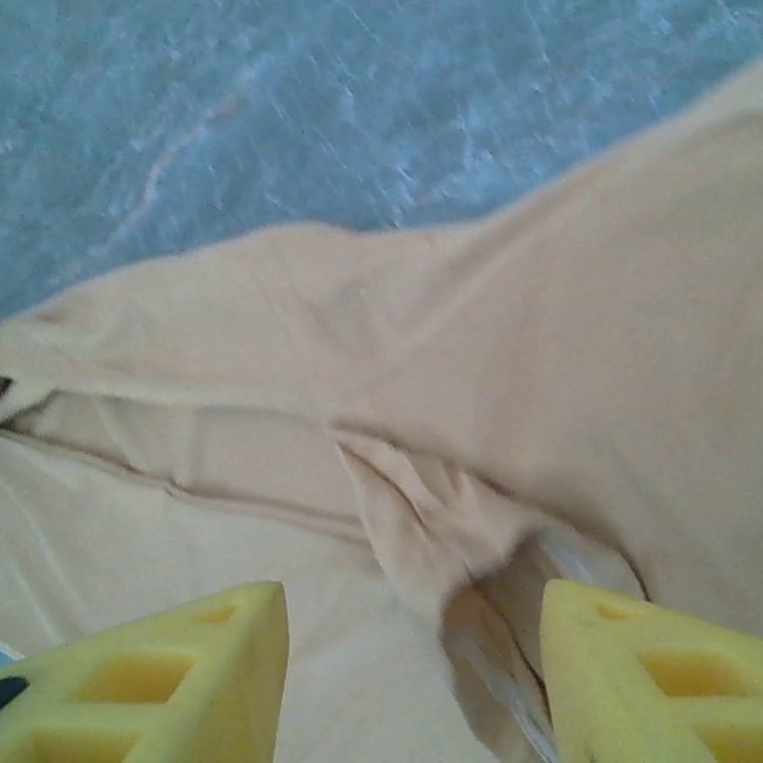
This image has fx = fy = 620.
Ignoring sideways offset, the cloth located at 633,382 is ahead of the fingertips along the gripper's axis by 0.09 m.
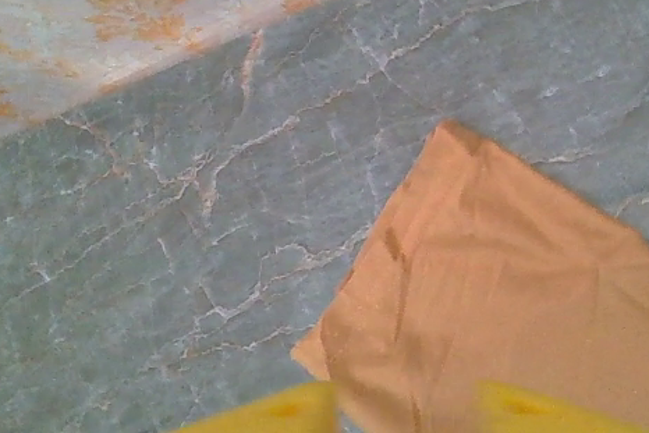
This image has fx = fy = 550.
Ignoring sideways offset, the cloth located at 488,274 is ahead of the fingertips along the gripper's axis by 0.12 m.
